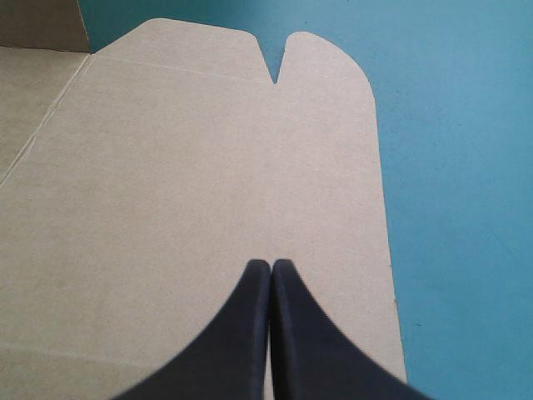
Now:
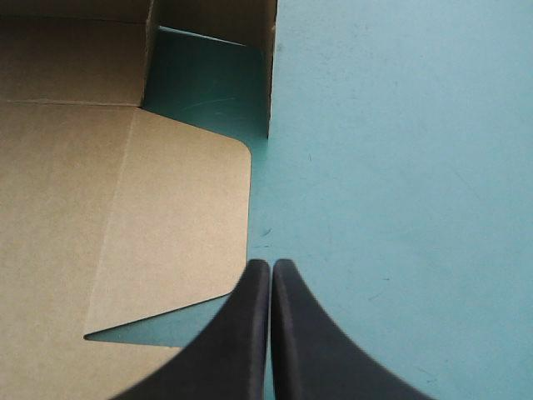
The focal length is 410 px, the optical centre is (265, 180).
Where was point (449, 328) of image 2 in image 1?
[484, 387]
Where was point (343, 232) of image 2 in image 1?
[375, 270]
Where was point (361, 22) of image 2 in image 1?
[402, 88]
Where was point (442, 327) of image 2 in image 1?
[477, 385]
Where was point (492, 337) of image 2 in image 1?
out of view
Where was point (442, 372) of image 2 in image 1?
out of view
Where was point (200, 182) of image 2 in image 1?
[235, 201]
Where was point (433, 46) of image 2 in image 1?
[470, 117]
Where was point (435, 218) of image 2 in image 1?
[471, 272]
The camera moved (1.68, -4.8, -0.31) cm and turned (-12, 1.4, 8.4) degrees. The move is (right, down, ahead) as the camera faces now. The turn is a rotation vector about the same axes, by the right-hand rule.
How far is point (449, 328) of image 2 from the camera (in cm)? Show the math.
Same point in image 1: (484, 387)
Lens distortion: small
Corrected for the turn = (484, 387) rotated by (12, -1.4, -8.4) degrees = (476, 257)
Shift in y = 257 - 328 = -71 px
Pixels from centre = 257 - 180 = 77 px
Depth = (focal length * move down - pixels from centre * move ahead) / shift = (410 * (-4.8) - 77 * (-0.31)) / (-71) = (-1968 - (-23.87)) / (-71) = -1944.13 / (-71) = 27.4 cm
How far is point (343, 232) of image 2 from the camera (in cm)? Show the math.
Same point in image 1: (375, 270)
Lens distortion: small
Corrected for the turn = (375, 270) rotated by (12, -1.4, -8.4) degrees = (368, 167)
Shift in y = 167 - 232 = -65 px
Pixels from centre = 167 - 180 = -13 px
Depth = (focal length * move down - pixels from centre * move ahead) / shift = (410 * (-4.8) - (-13) * (-0.31)) / (-65) = (-1968 - 4.03) / (-65) = -1972.03 / (-65) = 30.3 cm
